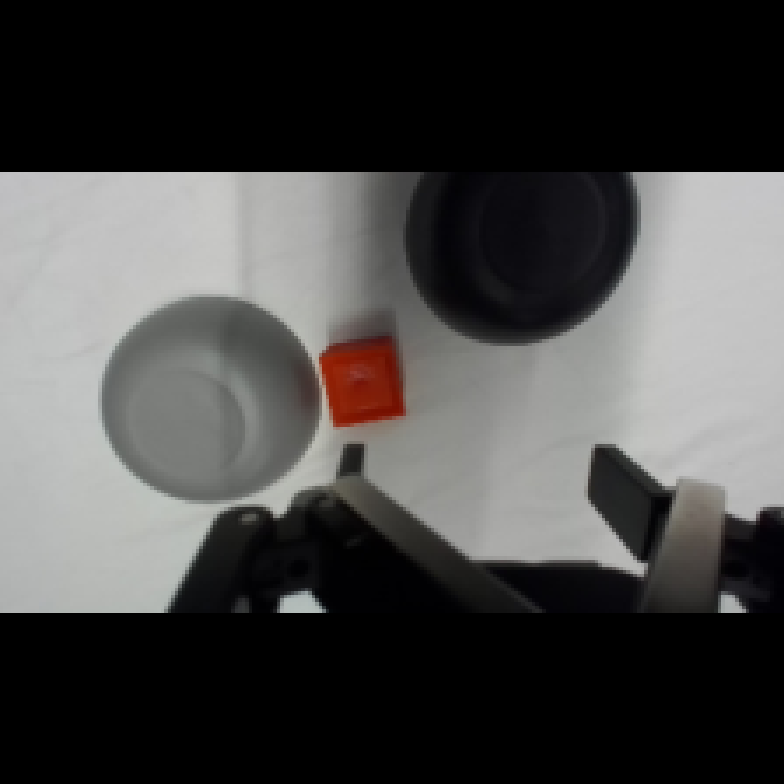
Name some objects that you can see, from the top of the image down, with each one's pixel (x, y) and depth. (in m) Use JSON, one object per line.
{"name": "black bowl", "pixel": [502, 257], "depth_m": 0.278}
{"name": "red cube", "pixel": [362, 379], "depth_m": 0.308}
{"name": "gray bowl", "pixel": [215, 400], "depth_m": 0.295}

